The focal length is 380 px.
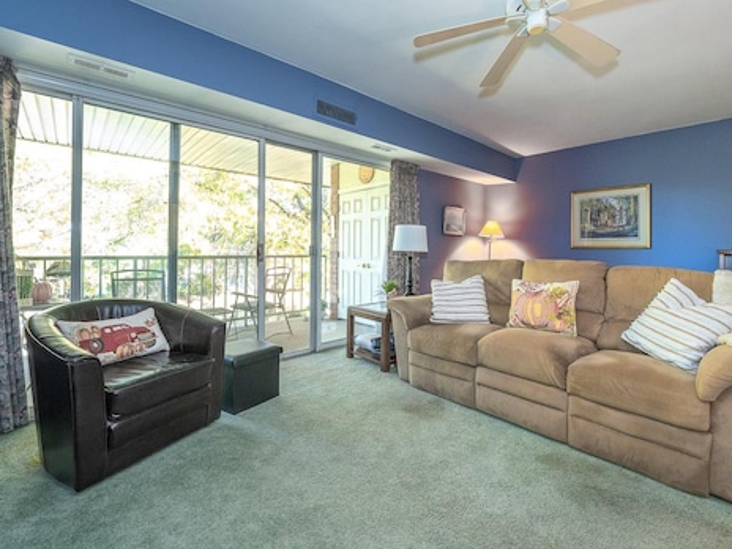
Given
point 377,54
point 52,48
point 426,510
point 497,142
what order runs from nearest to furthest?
1. point 426,510
2. point 52,48
3. point 377,54
4. point 497,142

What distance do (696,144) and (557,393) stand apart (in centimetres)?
372

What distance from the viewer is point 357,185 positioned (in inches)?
204

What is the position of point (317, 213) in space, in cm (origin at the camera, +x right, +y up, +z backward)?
(-46, 65, -404)

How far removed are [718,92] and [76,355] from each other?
16.2 feet

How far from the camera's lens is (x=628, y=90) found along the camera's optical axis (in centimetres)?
303

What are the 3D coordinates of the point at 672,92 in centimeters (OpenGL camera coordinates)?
(275, 163, -301)

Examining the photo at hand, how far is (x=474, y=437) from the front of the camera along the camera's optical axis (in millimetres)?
2288

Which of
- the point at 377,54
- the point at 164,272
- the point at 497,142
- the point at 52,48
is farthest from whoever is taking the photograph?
the point at 497,142

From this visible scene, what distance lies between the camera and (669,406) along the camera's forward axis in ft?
5.50

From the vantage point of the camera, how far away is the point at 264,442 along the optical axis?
7.68 feet

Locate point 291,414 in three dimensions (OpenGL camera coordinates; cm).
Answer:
(-46, -91, -270)

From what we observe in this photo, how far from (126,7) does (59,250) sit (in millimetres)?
1596

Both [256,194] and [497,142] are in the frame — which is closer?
[256,194]

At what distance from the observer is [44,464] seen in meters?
2.15

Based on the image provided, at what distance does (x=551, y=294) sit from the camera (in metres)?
2.75

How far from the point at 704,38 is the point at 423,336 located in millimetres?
2836

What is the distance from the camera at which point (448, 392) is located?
2827 millimetres

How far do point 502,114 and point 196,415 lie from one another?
12.2ft

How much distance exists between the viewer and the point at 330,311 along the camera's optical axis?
5.59 m

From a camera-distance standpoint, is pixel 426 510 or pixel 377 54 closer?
pixel 426 510

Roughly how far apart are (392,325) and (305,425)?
1.30 meters

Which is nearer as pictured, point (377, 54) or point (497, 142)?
point (377, 54)
